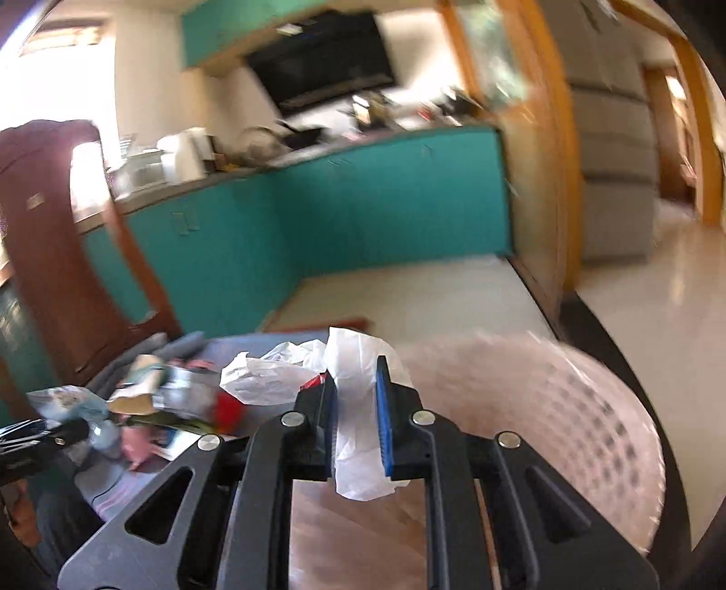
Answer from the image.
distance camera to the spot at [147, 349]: 37.7 cm.
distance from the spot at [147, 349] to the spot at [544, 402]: 57.5 cm.
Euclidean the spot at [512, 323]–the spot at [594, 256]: 76.7 cm.
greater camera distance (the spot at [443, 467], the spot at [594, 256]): The spot at [594, 256].
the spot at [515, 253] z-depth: 134.8 cm.
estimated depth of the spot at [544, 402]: 21.4 cm.
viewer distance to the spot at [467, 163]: 123.5 cm.
